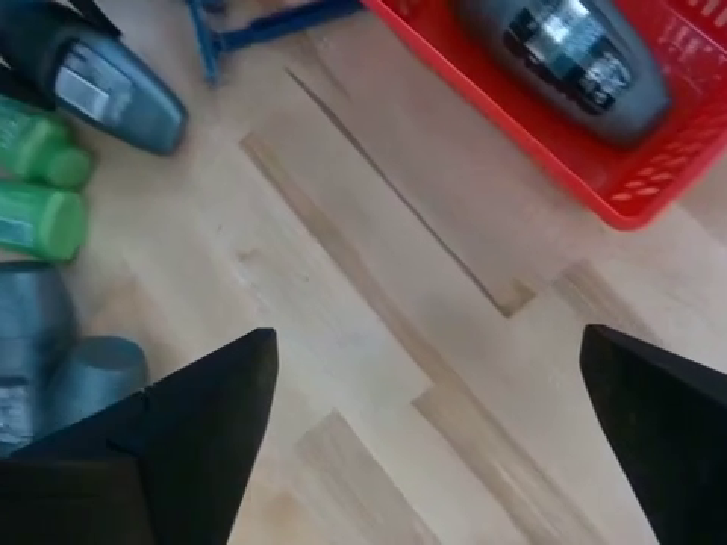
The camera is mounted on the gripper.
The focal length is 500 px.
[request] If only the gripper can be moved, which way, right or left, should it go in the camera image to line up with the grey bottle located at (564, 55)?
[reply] Right
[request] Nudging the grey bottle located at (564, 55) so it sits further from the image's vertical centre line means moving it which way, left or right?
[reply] Right
